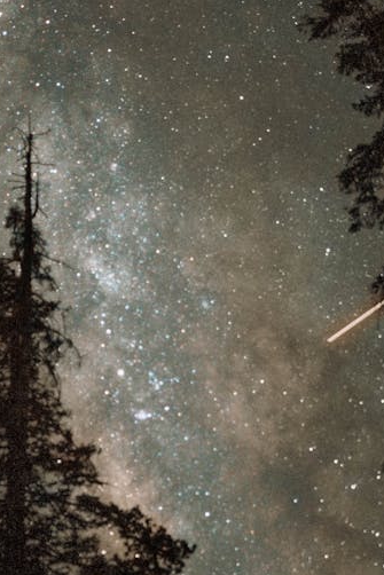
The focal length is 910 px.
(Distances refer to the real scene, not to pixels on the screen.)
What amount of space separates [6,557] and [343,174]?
302 inches

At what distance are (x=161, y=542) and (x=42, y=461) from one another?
9700mm

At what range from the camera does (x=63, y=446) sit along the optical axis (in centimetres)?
1465

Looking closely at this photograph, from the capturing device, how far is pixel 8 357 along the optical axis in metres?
15.2

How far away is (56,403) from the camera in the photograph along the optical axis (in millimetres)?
15222

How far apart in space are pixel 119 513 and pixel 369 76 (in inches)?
320

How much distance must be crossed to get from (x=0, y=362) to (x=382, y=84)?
25.0ft

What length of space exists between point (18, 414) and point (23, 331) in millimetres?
1580

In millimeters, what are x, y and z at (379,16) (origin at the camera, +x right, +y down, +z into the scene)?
(2861, -4148, 14003)

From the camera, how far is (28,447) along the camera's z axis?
14256 mm

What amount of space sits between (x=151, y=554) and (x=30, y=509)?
10.6 meters

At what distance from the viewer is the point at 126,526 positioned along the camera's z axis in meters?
15.4

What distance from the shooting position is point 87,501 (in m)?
14.6

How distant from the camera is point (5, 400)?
47.7 ft

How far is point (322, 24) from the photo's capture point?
1559 cm

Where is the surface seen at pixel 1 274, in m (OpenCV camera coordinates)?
(-3.38, -0.23, 15.95)

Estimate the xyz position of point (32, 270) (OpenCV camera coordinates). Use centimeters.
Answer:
(-287, -30, 1621)

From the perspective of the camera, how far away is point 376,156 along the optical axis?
46.1 ft
